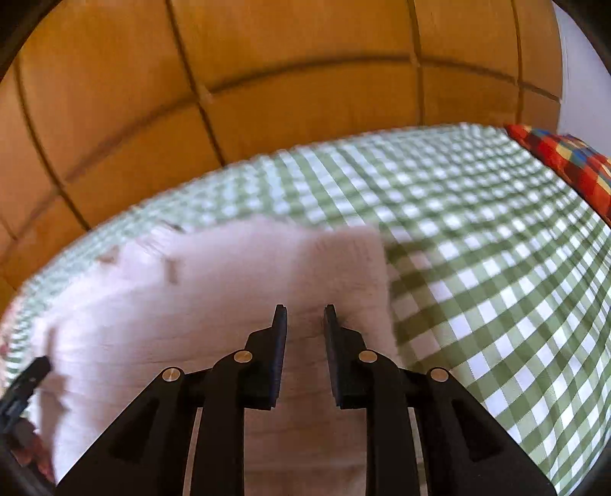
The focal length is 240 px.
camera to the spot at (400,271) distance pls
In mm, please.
158
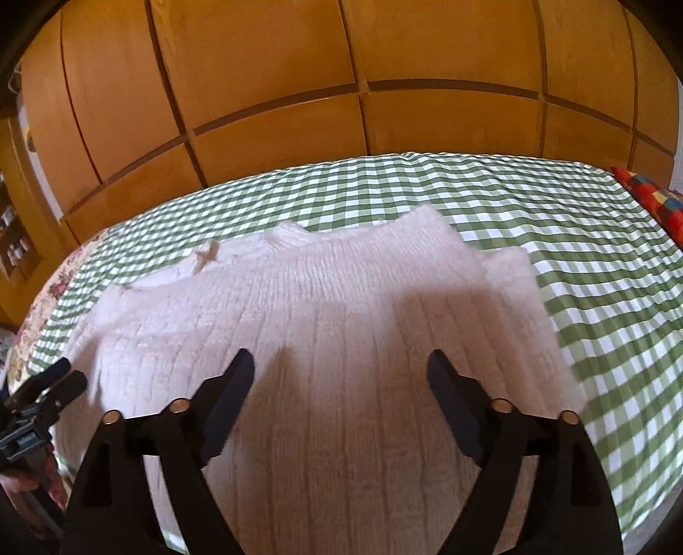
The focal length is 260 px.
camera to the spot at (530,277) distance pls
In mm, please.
158
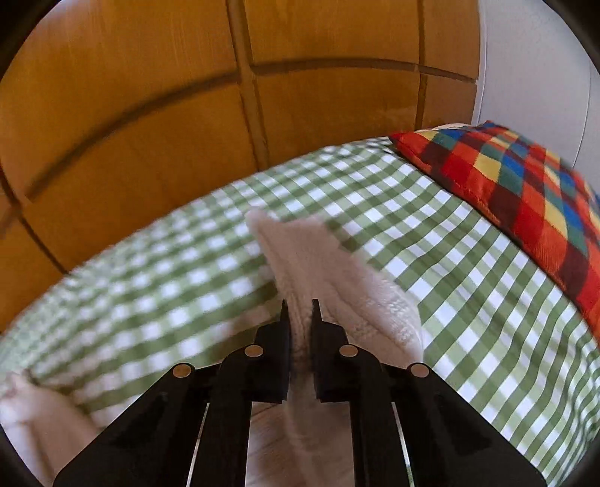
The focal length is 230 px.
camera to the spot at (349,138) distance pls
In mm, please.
362
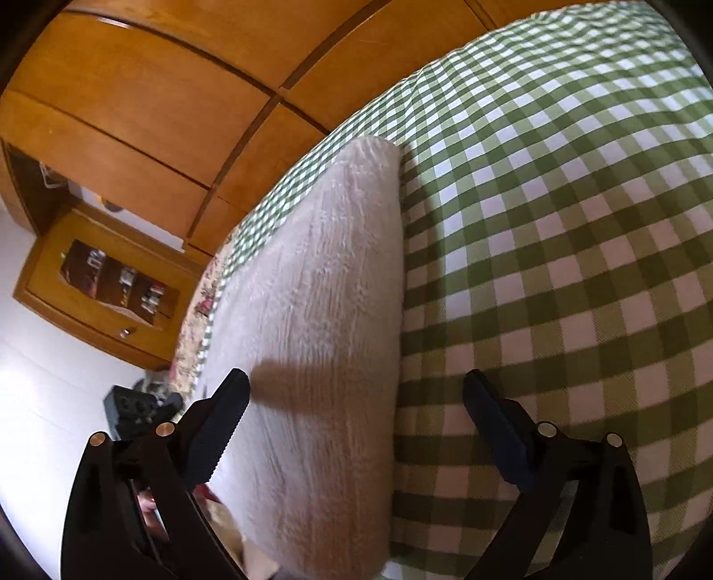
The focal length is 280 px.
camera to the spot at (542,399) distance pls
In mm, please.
91
